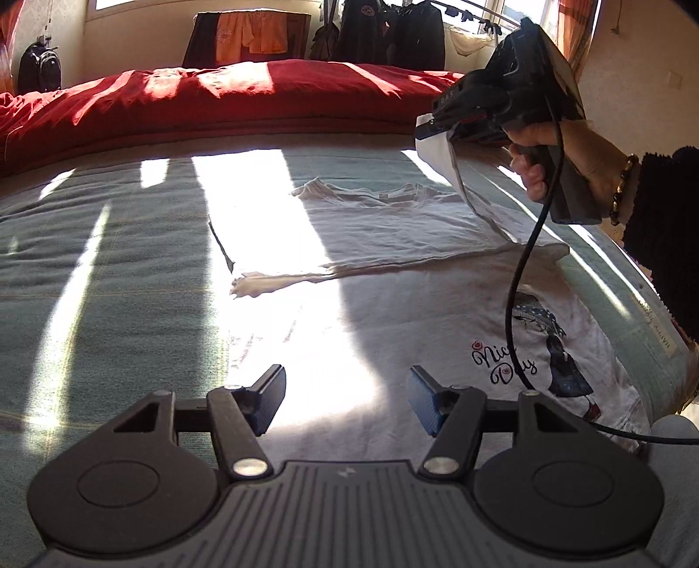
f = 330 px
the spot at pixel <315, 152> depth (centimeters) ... 61.1
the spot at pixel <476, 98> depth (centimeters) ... 23.9
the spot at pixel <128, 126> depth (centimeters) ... 54.5
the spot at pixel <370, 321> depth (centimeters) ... 30.6
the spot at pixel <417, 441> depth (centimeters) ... 22.5
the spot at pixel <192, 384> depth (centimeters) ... 23.0
